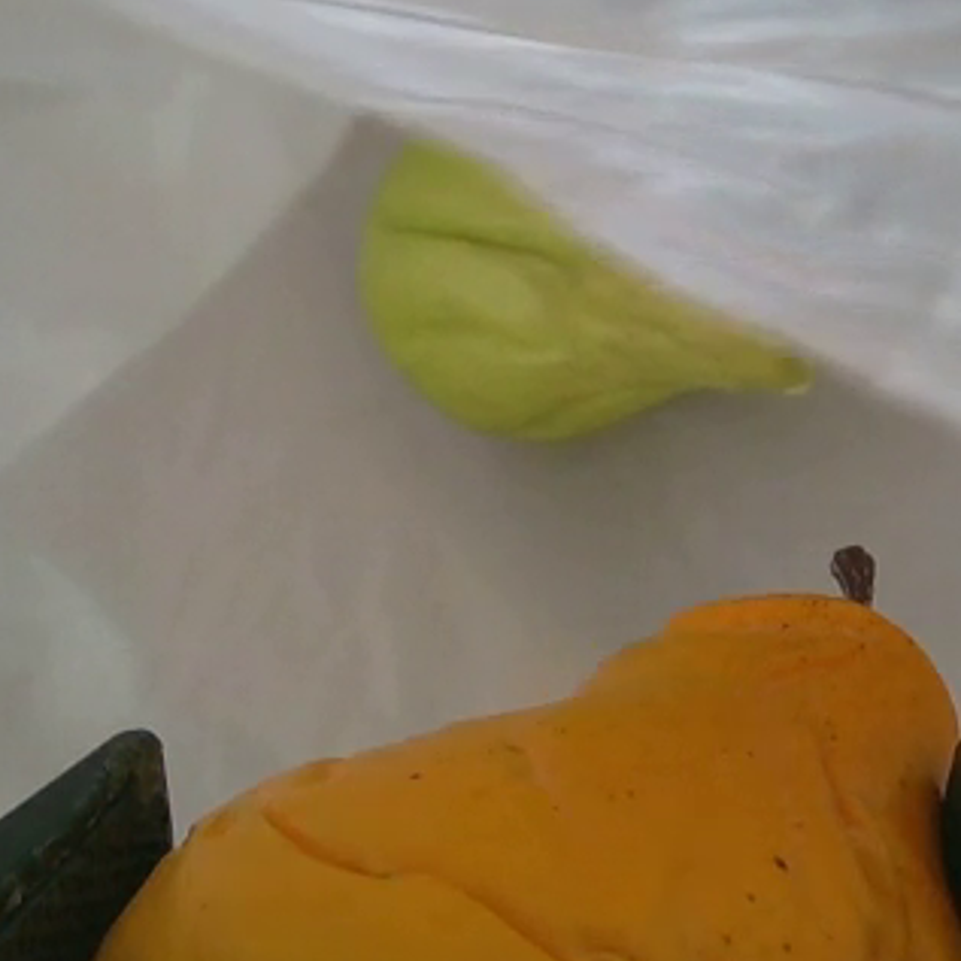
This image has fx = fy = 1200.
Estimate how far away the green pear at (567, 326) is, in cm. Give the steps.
Real size ≈ 3.7 cm
Endpoints: (503, 434), (611, 255)
Size in pixels = sqrt((611 - 503)^2 + (434 - 255)^2) = 209 px
Distance = focal length * real size / size in pixels = 1200 * 3.7 / 209 = 21.2 cm
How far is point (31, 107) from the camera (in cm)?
38.4
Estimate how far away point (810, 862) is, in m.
0.080
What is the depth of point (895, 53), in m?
0.238
